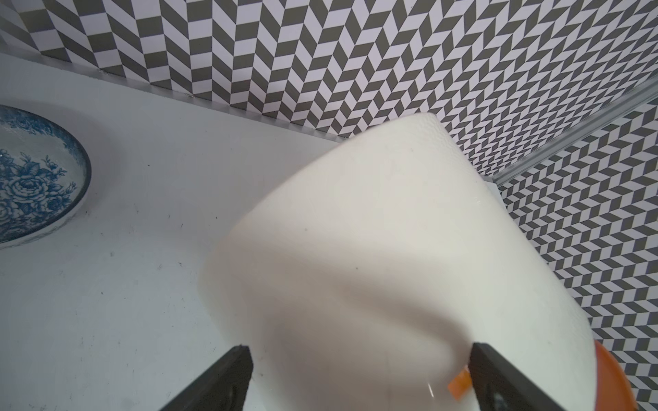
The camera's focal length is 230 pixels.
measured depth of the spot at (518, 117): 52.6 cm
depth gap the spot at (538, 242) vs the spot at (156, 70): 38.1 cm
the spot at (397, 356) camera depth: 10.0 cm
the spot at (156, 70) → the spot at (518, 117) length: 68.5 cm
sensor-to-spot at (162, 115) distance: 31.5 cm
